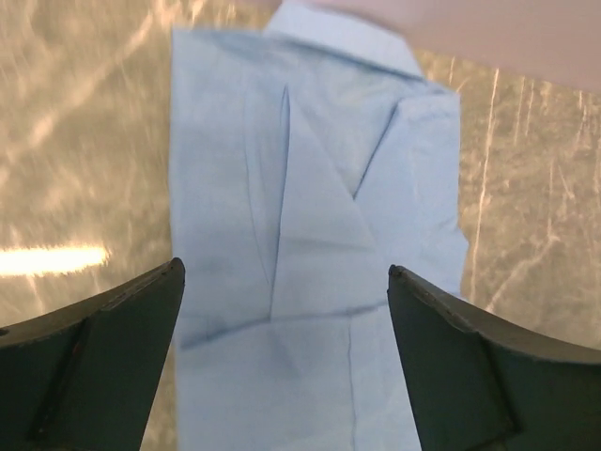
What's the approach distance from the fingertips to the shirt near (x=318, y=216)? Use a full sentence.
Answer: The approach depth from the fingertips to the shirt near (x=318, y=216) is about 11.6 centimeters.
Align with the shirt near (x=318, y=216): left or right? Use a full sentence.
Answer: The shirt near (x=318, y=216) lies to the gripper's right.
